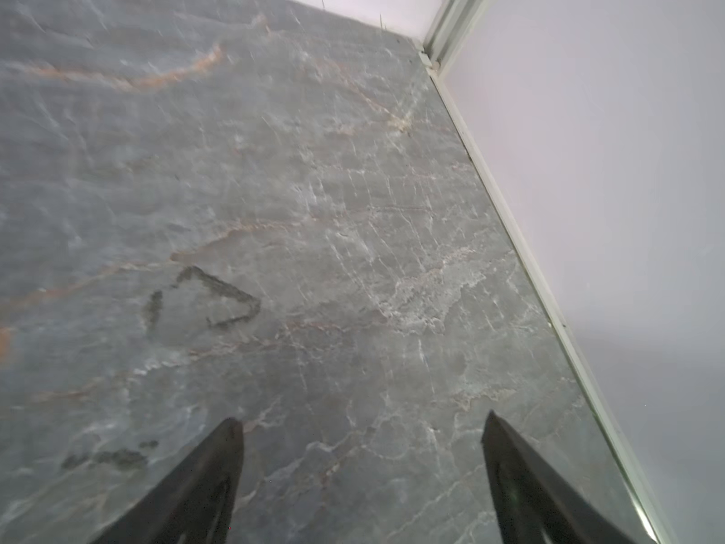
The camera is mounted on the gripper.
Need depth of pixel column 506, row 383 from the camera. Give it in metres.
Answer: Estimated at 0.196 metres.
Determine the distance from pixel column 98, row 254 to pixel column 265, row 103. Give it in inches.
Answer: It comes to 5.7 inches.
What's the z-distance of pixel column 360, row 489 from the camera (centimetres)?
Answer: It's roughly 14.1 centimetres from the lens.
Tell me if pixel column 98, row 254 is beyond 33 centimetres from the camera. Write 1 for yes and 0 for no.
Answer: 0
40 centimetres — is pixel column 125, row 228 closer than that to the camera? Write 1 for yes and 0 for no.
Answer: 1
